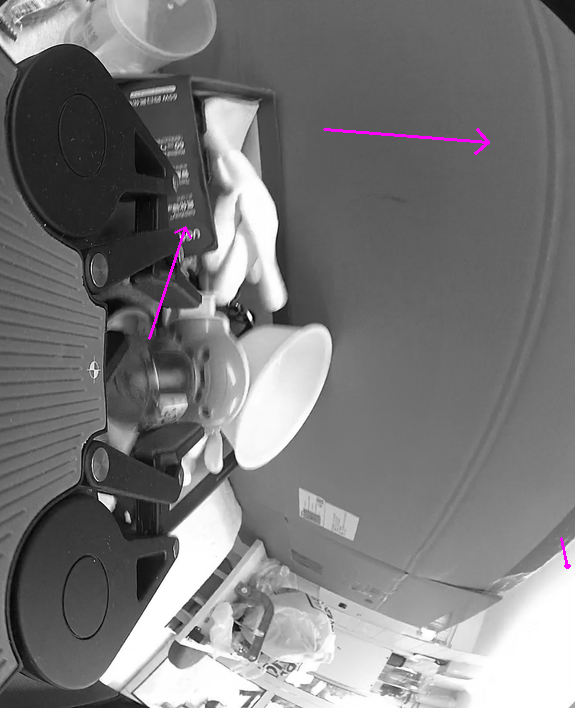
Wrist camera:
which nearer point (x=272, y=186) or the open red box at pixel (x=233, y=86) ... the open red box at pixel (x=233, y=86)
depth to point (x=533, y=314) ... 16.1 centimeters
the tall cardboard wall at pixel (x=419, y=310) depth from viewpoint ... 21.0 centimeters
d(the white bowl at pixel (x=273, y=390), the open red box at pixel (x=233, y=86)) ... 23.6 centimeters
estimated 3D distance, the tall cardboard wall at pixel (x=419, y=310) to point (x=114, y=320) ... 19.0 centimeters
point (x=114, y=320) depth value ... 15.4 centimeters
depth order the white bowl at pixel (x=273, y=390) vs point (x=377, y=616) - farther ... point (x=377, y=616)
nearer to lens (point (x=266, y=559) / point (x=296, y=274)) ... point (x=296, y=274)
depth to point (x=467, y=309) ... 18.8 centimeters
